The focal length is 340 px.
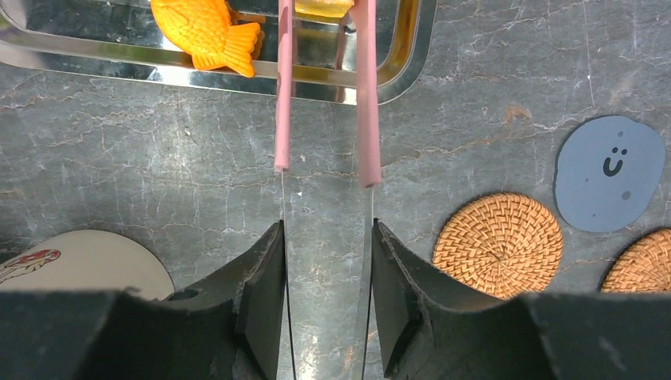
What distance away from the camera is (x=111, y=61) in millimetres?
191

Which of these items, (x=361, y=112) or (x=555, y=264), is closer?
(x=361, y=112)

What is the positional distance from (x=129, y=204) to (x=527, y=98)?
0.27m

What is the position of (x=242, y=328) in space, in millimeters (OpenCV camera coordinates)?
(-18, 26, 66)

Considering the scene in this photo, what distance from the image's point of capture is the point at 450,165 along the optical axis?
23.3 cm

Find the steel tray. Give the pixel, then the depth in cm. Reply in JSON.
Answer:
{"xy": [411, 56], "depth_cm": 20.3}

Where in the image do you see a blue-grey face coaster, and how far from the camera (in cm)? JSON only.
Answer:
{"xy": [609, 172], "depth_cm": 24.3}

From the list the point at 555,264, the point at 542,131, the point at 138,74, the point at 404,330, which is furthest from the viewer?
the point at 555,264

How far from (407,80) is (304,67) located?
6.3cm

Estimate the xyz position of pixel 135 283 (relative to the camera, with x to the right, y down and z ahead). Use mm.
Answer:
(-117, 55, 201)

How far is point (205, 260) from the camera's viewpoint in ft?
0.77

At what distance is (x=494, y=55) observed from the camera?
0.21 metres

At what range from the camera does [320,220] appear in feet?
0.77

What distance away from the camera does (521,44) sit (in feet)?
0.71

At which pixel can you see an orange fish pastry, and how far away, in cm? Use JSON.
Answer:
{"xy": [203, 32], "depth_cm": 17.8}

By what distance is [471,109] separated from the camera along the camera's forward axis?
224 mm

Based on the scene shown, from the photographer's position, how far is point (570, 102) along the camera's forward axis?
22.8 cm

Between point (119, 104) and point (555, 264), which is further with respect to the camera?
point (555, 264)

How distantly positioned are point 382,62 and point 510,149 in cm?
10.7

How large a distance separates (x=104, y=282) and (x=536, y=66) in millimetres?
289
